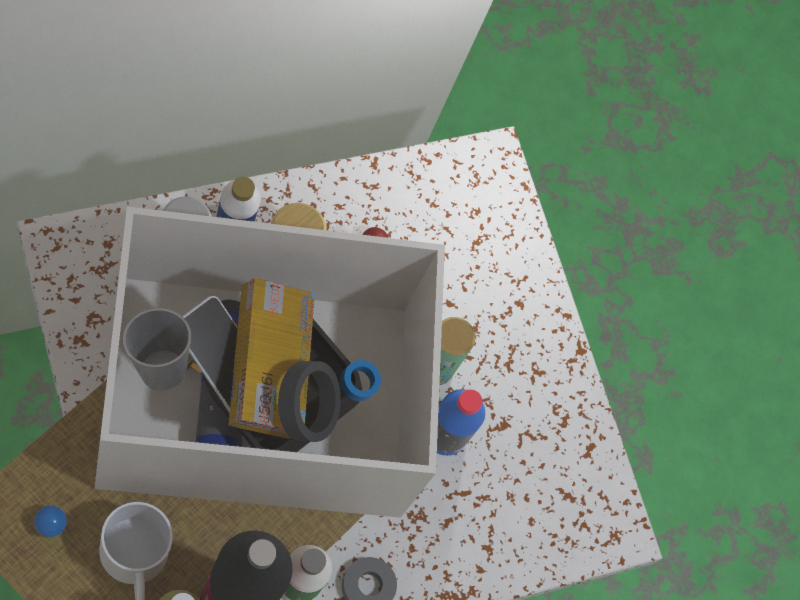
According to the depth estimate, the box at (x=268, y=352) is 7.0ft from the camera.
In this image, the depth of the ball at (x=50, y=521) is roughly 7.1ft.
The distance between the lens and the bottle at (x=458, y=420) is 7.3ft.
